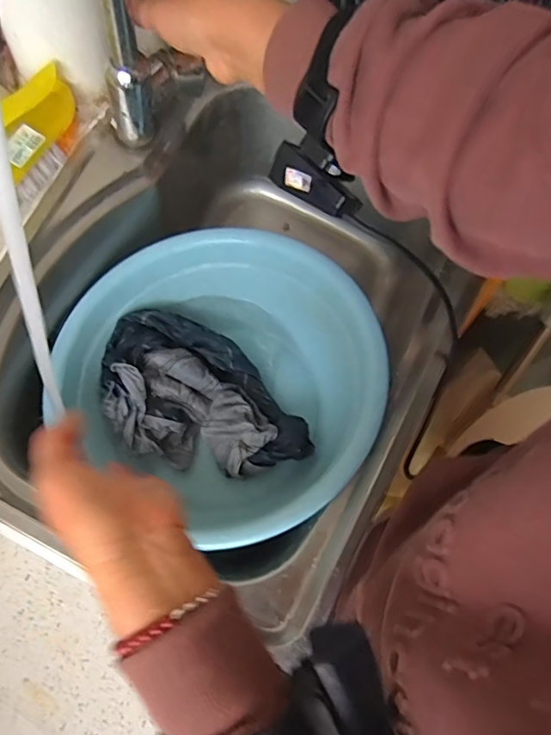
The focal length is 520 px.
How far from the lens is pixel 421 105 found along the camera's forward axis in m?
0.315

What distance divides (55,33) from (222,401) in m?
0.376

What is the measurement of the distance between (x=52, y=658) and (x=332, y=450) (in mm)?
332

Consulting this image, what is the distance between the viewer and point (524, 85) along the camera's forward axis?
0.272m

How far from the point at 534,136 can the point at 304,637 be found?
374 mm

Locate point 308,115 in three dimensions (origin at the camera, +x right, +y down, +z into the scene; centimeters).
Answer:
(1.5, -15.9, 37.5)

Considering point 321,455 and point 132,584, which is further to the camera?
point 321,455

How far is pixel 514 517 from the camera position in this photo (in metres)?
0.246

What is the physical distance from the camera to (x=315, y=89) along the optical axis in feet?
1.195

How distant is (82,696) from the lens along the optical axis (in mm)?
379

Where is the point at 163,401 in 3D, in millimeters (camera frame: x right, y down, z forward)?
(-139, 50, 597)

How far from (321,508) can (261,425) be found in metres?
0.134

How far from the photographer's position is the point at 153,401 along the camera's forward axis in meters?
0.594

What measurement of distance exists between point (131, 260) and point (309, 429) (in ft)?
0.917

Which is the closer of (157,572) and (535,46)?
(157,572)

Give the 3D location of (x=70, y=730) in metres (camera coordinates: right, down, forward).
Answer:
(-0.171, 0.304, 0.369)

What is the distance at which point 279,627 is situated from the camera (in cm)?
42.1

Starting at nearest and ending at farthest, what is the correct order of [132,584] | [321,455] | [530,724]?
[530,724], [132,584], [321,455]

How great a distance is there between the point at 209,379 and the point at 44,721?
37.3cm

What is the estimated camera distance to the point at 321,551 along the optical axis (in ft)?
1.490

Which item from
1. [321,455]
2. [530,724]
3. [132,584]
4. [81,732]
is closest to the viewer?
[530,724]

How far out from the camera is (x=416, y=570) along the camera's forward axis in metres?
0.296

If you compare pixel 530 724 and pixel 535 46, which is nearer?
pixel 530 724
